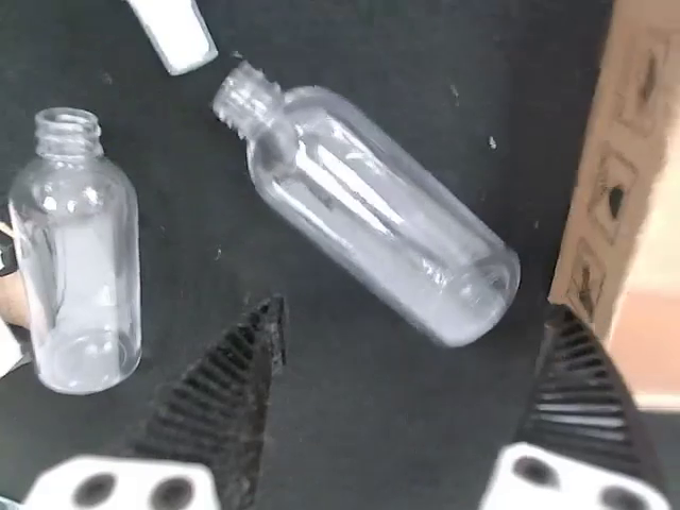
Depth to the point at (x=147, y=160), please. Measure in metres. 0.183m
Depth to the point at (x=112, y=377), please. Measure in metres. 0.206m
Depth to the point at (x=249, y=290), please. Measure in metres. 0.208m
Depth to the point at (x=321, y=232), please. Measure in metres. 0.186m
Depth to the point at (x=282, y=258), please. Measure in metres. 0.200m
